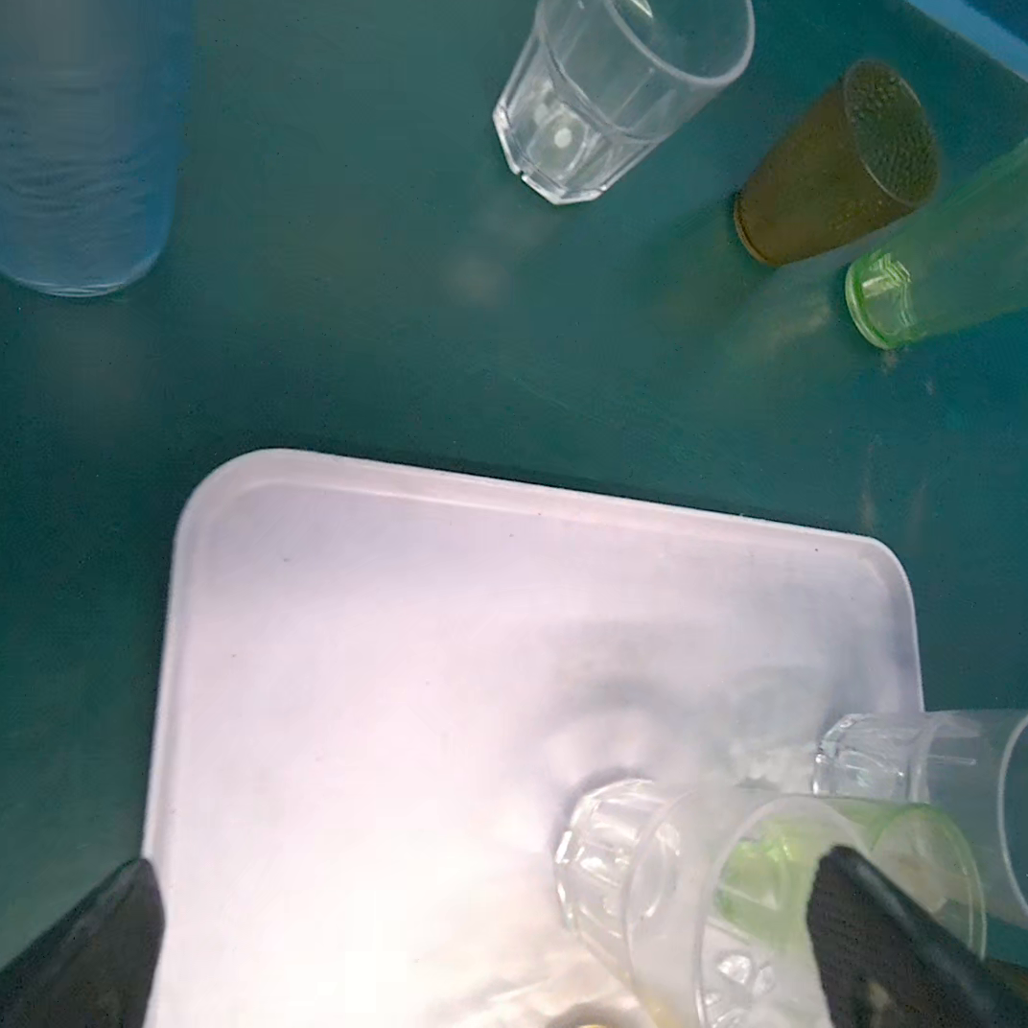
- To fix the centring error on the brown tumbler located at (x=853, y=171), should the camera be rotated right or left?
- Right
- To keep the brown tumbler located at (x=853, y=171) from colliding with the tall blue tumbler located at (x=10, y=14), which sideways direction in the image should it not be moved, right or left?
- Left
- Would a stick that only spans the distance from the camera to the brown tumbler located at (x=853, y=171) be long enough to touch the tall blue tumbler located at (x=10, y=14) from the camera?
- Yes
